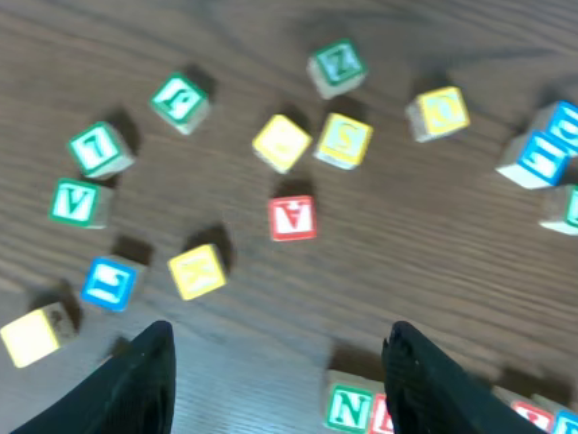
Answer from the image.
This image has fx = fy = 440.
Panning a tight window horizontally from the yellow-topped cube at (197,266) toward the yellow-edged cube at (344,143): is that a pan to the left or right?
right
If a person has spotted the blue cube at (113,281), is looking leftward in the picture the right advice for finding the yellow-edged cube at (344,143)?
no
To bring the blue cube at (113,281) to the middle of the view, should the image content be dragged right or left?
right
